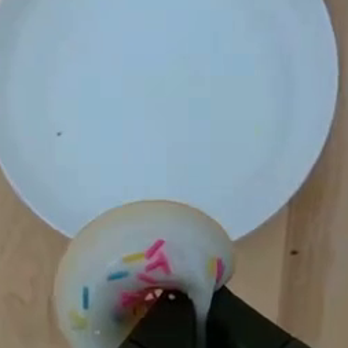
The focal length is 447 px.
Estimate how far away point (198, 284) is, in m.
0.102
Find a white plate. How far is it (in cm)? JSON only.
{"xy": [158, 90], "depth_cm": 26.0}
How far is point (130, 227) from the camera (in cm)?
10.7
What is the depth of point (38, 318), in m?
0.291
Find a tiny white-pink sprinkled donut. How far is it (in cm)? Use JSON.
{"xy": [134, 281], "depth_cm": 10.4}
